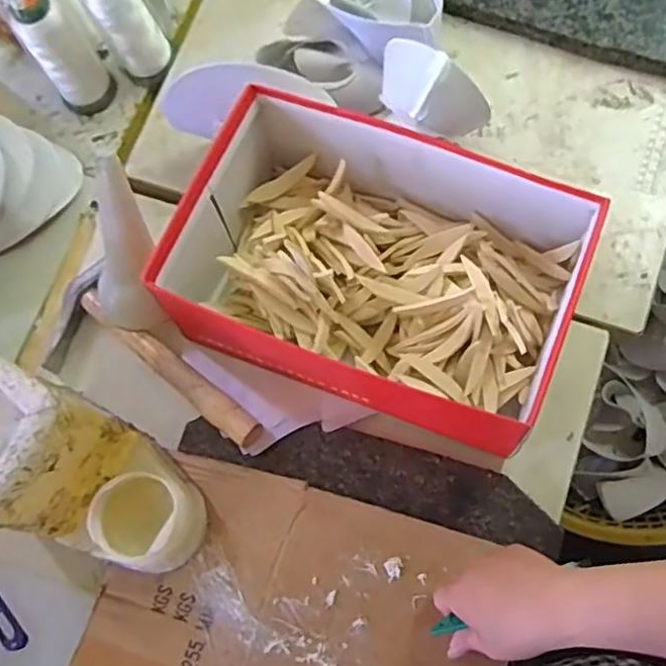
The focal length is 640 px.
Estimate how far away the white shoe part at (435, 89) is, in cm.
51.9
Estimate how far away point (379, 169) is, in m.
0.503
